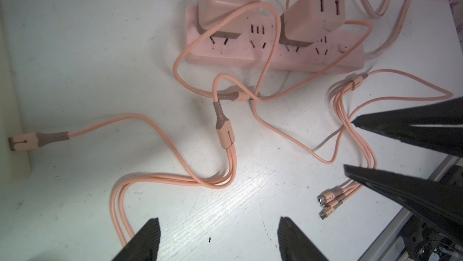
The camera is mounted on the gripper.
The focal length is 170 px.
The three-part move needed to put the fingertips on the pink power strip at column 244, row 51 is 0.024 meters right, 0.074 meters up and 0.123 meters forward.
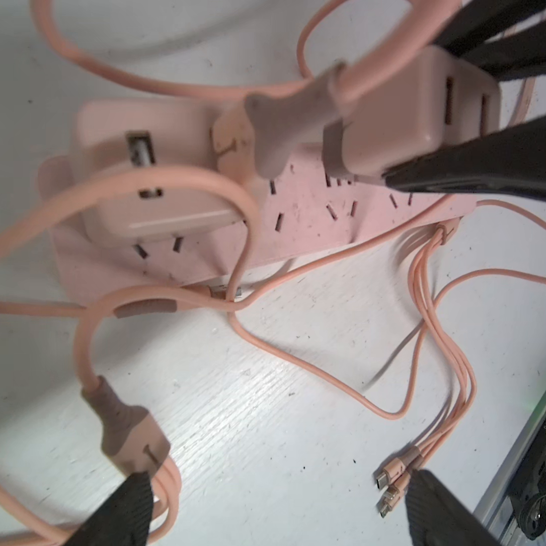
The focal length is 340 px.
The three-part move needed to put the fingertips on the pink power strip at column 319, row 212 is 0.017 meters right, 0.052 meters up and 0.087 meters forward.
